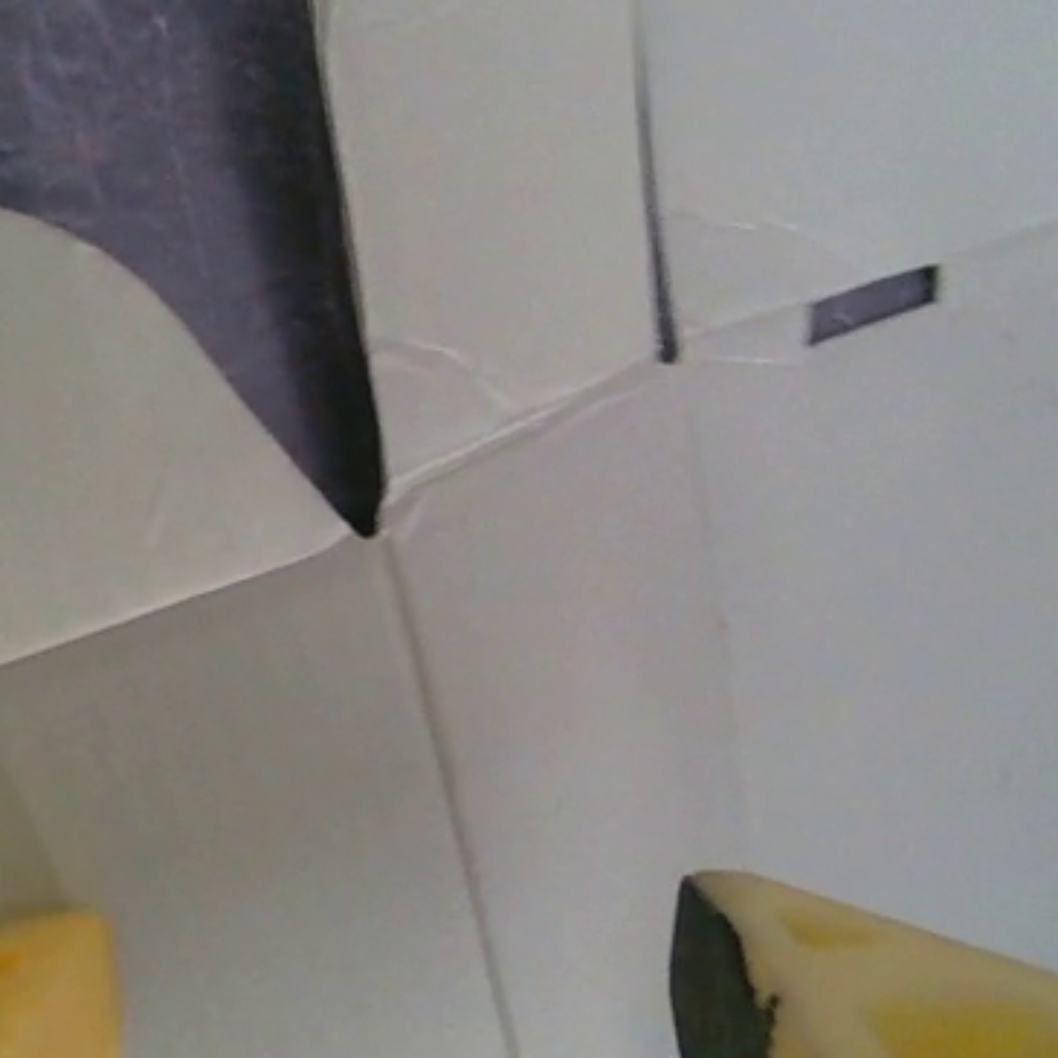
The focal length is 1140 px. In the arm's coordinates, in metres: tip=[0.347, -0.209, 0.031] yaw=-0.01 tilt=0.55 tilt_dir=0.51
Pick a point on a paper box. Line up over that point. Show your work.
Paper box: at (479, 685)
Spot straight below the gripper: (307, 847)
Error right in the picture ≈ 0.019 m
Error up in the picture ≈ 0.013 m
Picture right, in the arm's axes = (cos(yaw), sin(yaw)) = (cos(-0.01), sin(-0.01)) = (1.000, -0.010)
Picture up, in the arm's axes = (-sin(yaw), cos(yaw)) = (0.010, 1.000)
Move = error right × picture right + error up × picture up = 0.019 × (1.000, -0.010) + 0.013 × (0.010, 1.000) = (0.019, 0.013) m
Target = tip + move = (0.347, -0.209) + (0.019, 0.013) = (0.366, -0.196) m
Length of the move = √(0.019² + 0.013²) = 0.023 m
Already lined up (within 0.02 m)? 0.023 ≥ 0.02, so no
